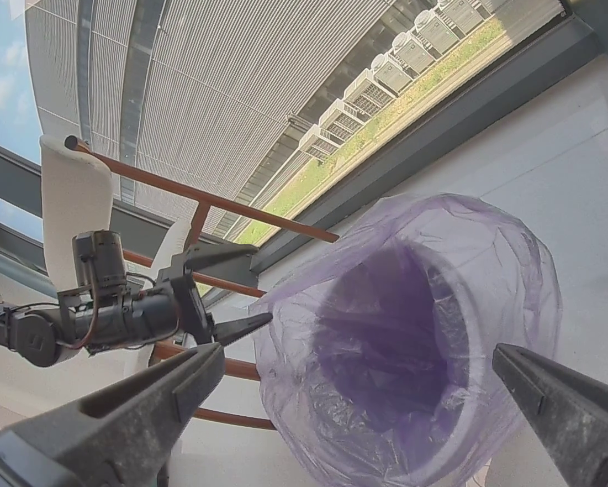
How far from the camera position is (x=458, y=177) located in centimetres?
49.3

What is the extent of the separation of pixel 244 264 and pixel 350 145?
0.88 m

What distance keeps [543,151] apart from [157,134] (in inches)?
37.00

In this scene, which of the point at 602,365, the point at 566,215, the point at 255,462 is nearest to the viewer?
the point at 602,365

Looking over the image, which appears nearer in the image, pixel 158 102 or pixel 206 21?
pixel 206 21

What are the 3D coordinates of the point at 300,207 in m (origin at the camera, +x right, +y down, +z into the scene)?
(-0.013, -0.127, 1.010)

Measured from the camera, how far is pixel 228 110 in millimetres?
667

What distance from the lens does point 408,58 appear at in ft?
1.50

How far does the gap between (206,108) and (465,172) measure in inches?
24.54

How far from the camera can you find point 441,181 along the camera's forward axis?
1.747 ft

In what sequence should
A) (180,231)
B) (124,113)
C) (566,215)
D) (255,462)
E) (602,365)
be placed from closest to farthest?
(602,365), (566,215), (180,231), (124,113), (255,462)

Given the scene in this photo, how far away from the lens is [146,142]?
815 mm

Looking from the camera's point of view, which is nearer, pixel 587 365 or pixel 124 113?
pixel 587 365

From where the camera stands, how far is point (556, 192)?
31.2 centimetres

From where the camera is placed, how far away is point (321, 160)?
779 mm

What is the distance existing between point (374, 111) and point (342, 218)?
1.081ft

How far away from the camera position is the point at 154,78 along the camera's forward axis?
59.4 centimetres

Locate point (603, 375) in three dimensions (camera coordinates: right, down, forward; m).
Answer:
(0.334, 0.170, 0.207)

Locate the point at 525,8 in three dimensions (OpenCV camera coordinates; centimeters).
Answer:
(36.1, -39.7, 29.3)

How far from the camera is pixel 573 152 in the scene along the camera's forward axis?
29.2cm

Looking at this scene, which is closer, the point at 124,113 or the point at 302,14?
the point at 302,14

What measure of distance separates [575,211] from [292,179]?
0.74 meters

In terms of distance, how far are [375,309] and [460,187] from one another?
31.7cm
